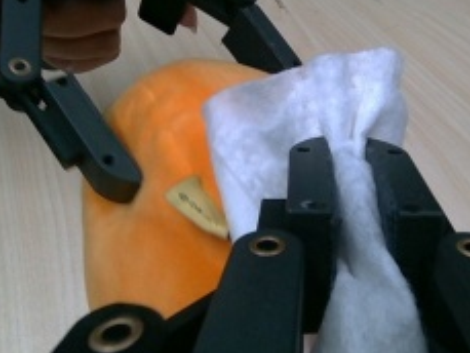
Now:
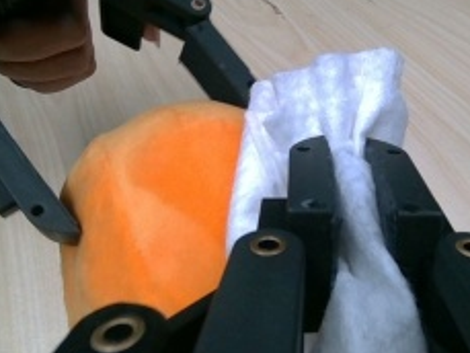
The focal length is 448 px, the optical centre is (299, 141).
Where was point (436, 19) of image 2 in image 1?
[443, 21]
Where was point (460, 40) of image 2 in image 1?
[468, 44]
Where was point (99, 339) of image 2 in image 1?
on the gripper
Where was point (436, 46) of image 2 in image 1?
[443, 49]
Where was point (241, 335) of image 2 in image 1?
on the gripper
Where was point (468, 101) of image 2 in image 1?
out of view
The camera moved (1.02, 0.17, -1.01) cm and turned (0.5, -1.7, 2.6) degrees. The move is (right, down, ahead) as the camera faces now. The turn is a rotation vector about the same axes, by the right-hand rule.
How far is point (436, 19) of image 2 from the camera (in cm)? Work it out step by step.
In image 1: (443, 21)
Lens distortion: small
Corrected for the turn = (443, 21) rotated by (-0.5, 1.7, -2.6) degrees = (452, 17)
Parallax in x = 452 − 436 = 16 px
Pixels from centre = 452 − 299 = 153 px
Depth = (focal length × move right − pixels from centre × move ahead) ÷ parallax = (448 × 1.02 − 153 × (-1.01)) ÷ 16 = (456.96 − (-154.53)) ÷ 16 = 611.49 ÷ 16 = 38.2 cm
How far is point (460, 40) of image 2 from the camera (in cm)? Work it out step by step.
In image 1: (468, 44)
Lens distortion: small
Corrected for the turn = (468, 44) rotated by (-0.5, 1.7, -2.6) degrees = (478, 39)
Parallax in x = 478 − 460 = 18 px
Pixels from centre = 478 − 299 = 179 px
Depth = (focal length × move right − pixels from centre × move ahead) ÷ parallax = (448 × 1.02 − 179 × (-1.01)) ÷ 18 = (456.96 − (-180.79)) ÷ 18 = 637.75 ÷ 18 = 35.4 cm
